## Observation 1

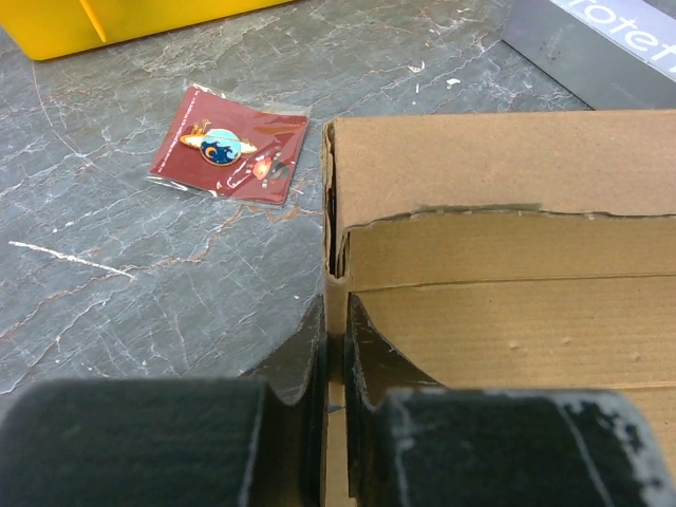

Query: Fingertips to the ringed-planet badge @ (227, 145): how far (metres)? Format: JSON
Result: {"answer_m": 0.120}
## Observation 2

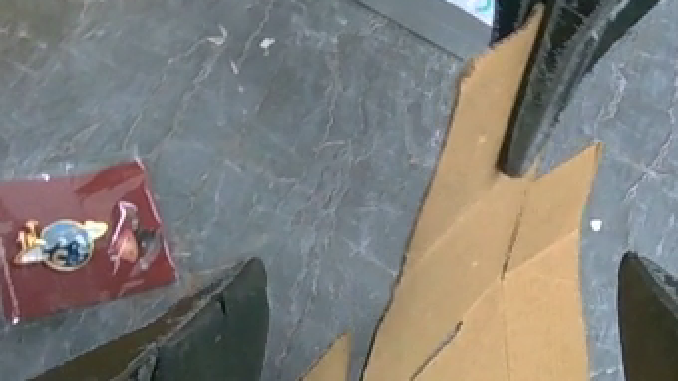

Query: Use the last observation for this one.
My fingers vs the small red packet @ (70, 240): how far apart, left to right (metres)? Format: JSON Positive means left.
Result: {"left_m": 0.158}
